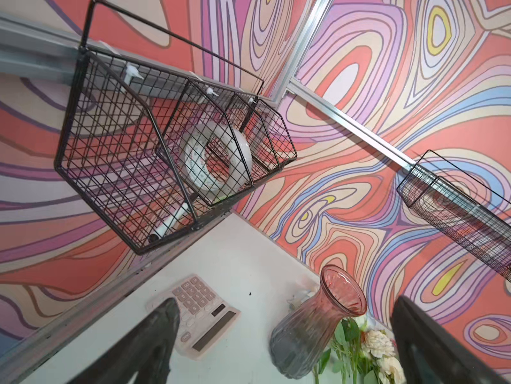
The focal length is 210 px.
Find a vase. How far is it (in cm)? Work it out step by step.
Location: (301, 335)
Edges: (274, 364), (353, 279)
Span in the image = √((353 - 274)² + (364 - 279)²) = 116 px
Actual span ≈ 22.7 cm
Depth = focal length · actual span / span in the image = 210 · 22.7 / 116 = 41.1 cm
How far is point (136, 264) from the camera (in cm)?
49.9
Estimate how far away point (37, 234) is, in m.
0.265
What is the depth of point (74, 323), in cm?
35.2
